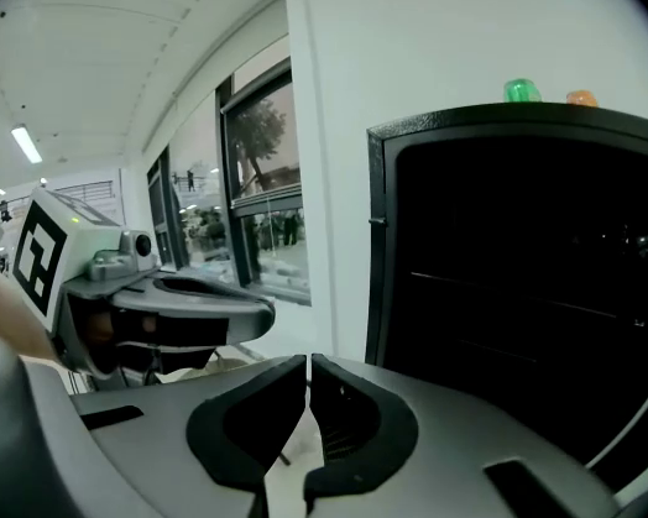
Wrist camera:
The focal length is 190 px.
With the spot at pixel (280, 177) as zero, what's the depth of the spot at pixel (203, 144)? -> 9.4 inches
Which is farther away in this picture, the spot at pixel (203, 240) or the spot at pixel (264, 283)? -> the spot at pixel (203, 240)
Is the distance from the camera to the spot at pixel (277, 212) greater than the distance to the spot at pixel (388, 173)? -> yep
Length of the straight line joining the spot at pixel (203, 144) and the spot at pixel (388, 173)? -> 71.2 inches
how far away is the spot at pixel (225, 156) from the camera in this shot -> 46.3 inches
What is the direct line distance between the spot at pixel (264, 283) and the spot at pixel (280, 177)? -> 31.8 inches
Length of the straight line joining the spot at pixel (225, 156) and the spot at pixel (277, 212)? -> 25.0 inches
